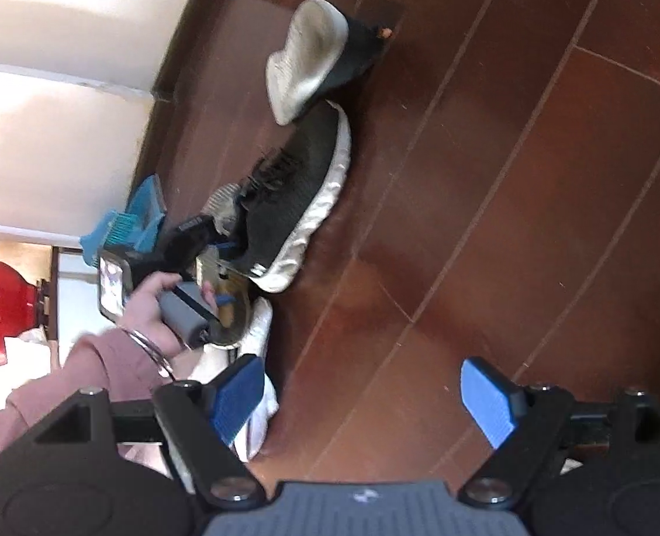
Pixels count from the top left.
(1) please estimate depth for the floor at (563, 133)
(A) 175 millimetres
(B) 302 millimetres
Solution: B
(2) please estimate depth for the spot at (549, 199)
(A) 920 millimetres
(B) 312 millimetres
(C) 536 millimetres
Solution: B
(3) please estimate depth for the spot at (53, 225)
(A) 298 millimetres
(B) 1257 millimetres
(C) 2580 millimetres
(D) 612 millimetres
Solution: B
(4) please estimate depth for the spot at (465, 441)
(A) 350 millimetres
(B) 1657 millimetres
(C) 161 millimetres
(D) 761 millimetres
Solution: A
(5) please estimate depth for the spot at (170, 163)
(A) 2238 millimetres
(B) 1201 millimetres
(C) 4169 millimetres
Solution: B
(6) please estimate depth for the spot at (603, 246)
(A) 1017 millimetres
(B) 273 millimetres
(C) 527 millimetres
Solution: B
